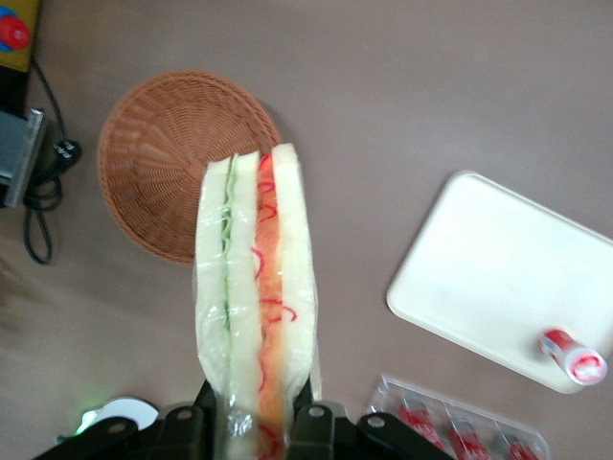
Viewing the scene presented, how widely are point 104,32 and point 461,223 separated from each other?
64.1cm

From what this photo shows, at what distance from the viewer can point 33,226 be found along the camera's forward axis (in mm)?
645

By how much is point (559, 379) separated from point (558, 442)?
0.12 meters

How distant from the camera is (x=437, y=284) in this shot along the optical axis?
2.041ft

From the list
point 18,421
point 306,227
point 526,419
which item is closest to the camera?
point 306,227

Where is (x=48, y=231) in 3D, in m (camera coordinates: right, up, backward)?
(-0.457, 0.006, -0.647)

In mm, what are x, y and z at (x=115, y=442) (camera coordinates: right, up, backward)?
(-52, -56, -100)

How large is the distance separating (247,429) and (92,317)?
677mm

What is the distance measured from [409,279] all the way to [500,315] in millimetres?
168

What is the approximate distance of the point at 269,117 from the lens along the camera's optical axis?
0.54 meters

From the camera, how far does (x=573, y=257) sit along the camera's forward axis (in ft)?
1.97

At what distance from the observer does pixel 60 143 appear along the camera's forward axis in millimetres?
588

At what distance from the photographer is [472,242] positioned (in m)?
0.60

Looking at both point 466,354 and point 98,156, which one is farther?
point 466,354

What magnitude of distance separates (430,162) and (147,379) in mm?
638

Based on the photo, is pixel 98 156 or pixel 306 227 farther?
pixel 98 156

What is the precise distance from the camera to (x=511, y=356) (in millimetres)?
639

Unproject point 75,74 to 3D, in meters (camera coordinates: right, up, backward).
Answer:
(-0.376, 0.258, -0.593)

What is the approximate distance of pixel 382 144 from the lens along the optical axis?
58.7 cm

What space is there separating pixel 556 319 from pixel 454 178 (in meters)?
0.30

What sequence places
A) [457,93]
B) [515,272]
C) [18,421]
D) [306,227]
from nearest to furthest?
1. [306,227]
2. [457,93]
3. [515,272]
4. [18,421]

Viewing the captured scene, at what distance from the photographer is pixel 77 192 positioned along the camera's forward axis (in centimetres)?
63.0

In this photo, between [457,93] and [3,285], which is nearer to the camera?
[457,93]
